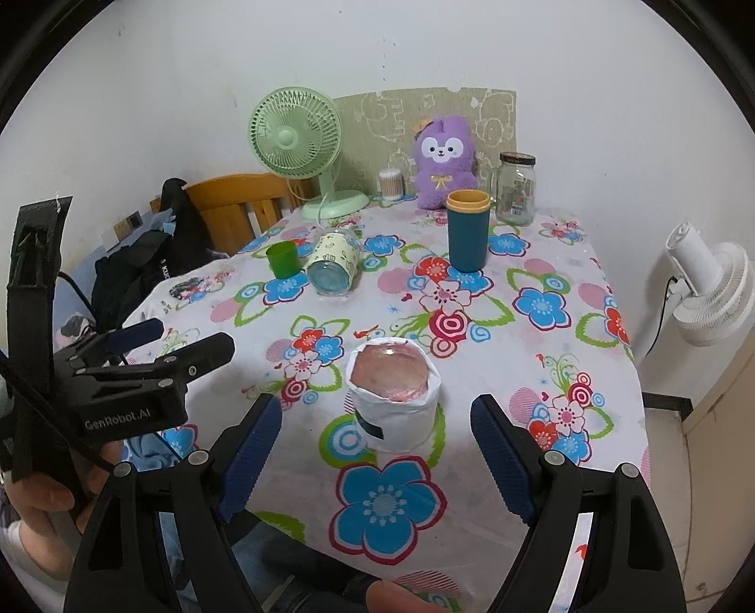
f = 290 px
(1) If a function returns true when its first argument is nearer the camera, does `check(the green desk fan, the white paper-wrapped cup near (x=391, y=426))` return true?
Solution: no
(2) Does reaching the small green cup near (x=284, y=262) with the camera take a longer move than reaching the white paper-wrapped cup near (x=391, y=426)?
Solution: yes
(3) Rotate the picture so its left edge becomes the top. Is the purple plush toy now below or above the small green cup near (x=284, y=262)?
Solution: below
(4) Someone told to hand over the left one of the purple plush toy and the green desk fan, as seen in this photo, gives the purple plush toy. Was that wrong?
Solution: yes
(5) Suppose a haze effect is added that grows stronger toward the bottom of the picture; which of the small green cup near (x=284, y=262) or the white paper-wrapped cup near (x=391, y=426) looks hazier?
Solution: the white paper-wrapped cup
